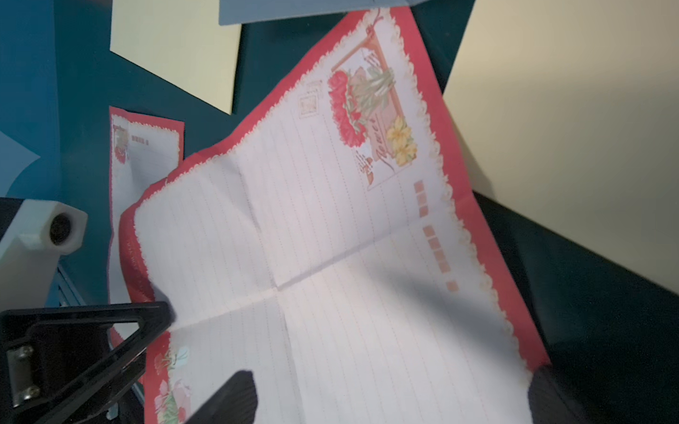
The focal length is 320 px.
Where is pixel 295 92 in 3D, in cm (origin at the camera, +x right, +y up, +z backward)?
(-2.0, 5.4, -15.7)

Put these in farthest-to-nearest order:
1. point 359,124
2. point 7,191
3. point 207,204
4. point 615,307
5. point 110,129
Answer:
point 7,191
point 110,129
point 207,204
point 359,124
point 615,307

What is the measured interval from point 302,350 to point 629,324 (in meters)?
0.137

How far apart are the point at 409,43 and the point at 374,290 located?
90mm

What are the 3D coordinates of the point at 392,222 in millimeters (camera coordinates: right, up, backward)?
(21, -4, -124)

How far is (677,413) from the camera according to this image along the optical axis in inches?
2.74

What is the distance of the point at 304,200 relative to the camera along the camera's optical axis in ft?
0.519

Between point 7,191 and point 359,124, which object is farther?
point 7,191

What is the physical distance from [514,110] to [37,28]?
63.2cm

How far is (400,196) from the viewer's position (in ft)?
0.395

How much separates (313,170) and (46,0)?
55.7cm

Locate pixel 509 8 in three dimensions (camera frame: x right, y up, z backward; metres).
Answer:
(0.050, 0.056, -0.089)

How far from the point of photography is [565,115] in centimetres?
8.1

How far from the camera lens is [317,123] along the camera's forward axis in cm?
14.8

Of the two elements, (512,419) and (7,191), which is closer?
(512,419)

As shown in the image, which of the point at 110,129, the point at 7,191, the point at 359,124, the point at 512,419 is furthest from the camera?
the point at 7,191

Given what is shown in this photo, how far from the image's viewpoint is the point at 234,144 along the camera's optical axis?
0.196 meters

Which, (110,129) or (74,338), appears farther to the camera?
(110,129)

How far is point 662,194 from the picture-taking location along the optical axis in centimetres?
6.8

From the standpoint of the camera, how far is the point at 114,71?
0.335 metres

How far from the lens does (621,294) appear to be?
7.6 centimetres

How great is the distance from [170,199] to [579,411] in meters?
0.256

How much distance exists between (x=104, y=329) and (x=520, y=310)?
0.252 meters
